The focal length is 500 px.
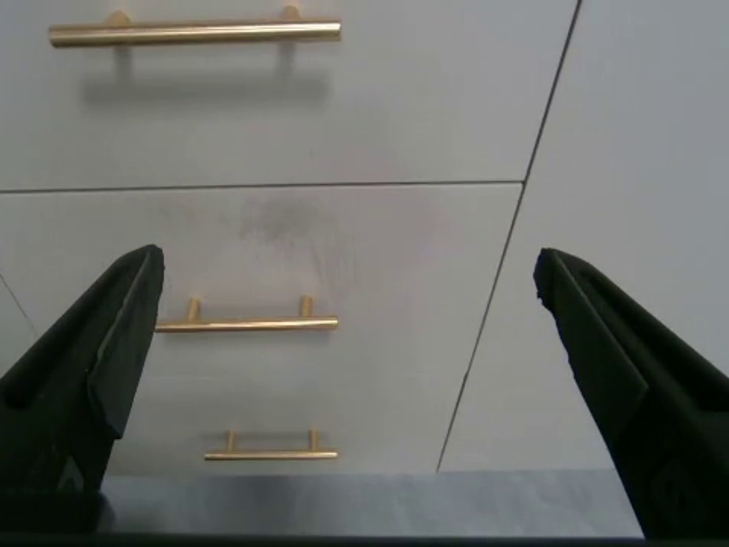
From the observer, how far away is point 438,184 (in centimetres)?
35.6

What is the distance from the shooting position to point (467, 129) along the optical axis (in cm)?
32.6

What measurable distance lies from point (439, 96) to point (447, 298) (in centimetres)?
18.9

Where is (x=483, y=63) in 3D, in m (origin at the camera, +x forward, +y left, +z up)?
(0.296, -0.069, 0.123)

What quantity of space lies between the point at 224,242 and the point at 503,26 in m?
0.233

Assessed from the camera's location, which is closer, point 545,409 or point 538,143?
point 538,143

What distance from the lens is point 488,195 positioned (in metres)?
0.366

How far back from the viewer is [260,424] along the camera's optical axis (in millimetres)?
565

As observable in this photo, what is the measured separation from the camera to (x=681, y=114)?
337 millimetres

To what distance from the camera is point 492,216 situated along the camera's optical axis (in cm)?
38.1

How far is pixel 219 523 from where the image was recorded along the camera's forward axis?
691mm

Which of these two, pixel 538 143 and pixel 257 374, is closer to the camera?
pixel 538 143

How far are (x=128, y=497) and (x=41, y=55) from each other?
2.191 feet

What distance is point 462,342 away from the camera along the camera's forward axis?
0.491m

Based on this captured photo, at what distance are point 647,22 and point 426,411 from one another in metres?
0.425

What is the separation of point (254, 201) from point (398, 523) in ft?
1.792

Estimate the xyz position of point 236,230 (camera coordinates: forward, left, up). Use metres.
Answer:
(0.363, 0.096, 0.032)

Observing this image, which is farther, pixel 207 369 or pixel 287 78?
pixel 207 369

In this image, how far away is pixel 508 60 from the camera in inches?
11.67

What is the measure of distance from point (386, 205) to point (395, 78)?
9.5 cm

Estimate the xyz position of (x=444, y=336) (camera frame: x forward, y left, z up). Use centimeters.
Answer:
(48.1, -7.5, -6.0)

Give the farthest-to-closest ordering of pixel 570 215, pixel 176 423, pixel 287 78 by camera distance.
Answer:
pixel 176 423, pixel 570 215, pixel 287 78

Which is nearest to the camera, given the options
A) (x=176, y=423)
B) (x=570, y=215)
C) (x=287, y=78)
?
(x=287, y=78)
